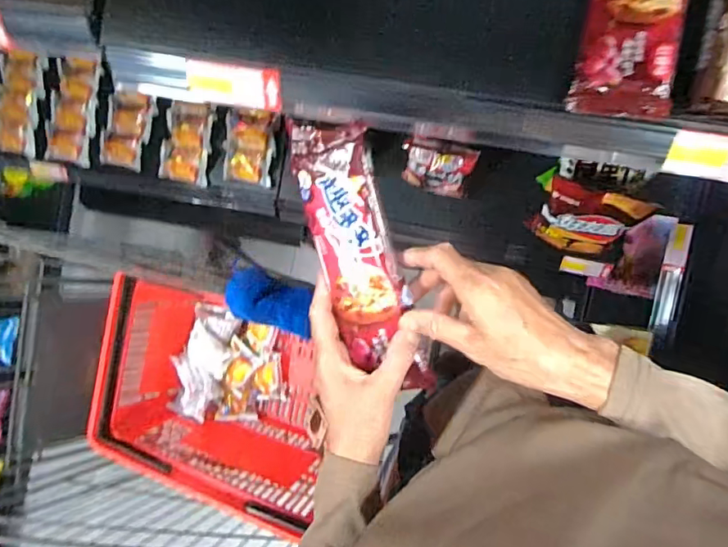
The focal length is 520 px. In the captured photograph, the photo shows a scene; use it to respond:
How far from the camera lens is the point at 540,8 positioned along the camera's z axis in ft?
2.55

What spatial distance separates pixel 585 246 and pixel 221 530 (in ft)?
2.49

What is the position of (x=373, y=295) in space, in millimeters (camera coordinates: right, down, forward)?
(7, 18, 436)

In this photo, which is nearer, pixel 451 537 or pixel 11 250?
pixel 451 537

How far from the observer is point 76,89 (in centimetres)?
109.3

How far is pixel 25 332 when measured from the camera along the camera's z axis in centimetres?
89.8

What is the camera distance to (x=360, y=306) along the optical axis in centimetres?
43.9

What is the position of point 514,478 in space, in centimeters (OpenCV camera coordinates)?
(10.0, 13.6, 34.6)

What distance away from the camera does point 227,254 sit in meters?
1.24

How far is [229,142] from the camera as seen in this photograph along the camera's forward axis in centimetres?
105.1

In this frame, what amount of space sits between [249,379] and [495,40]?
2.418 ft

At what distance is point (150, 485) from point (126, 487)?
0.04 metres

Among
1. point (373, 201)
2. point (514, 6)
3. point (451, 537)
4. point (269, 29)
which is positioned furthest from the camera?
point (514, 6)

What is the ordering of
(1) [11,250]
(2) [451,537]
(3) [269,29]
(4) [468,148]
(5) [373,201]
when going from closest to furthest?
(2) [451,537], (5) [373,201], (3) [269,29], (4) [468,148], (1) [11,250]

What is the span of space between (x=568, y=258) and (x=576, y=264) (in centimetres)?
1.9

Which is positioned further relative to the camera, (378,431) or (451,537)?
(378,431)

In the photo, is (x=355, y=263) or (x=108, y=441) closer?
(x=355, y=263)

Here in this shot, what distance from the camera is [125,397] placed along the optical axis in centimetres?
91.8

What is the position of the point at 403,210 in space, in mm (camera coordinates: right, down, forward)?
(76, -123, 1016)

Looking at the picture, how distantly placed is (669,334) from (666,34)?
2.430 feet

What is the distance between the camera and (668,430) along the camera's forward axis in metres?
0.34

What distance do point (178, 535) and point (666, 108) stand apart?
2.759 ft

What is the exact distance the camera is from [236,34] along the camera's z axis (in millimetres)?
682
